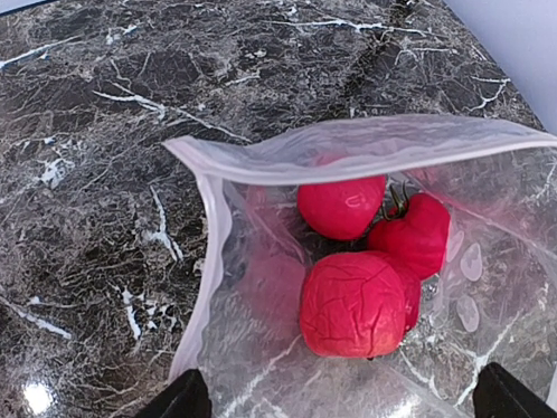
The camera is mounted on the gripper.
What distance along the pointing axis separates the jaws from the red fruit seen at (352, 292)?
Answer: 97 millimeters.
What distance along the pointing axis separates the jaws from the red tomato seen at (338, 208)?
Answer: 203 millimeters.
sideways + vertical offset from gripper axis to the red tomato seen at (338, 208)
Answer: 1 millimeter left, 49 millimeters down.
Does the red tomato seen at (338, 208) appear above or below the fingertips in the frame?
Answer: The red tomato seen at (338, 208) appears above the fingertips in the frame.
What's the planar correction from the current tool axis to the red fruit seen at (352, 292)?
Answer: You'd move 7 millimeters right and 45 millimeters down.
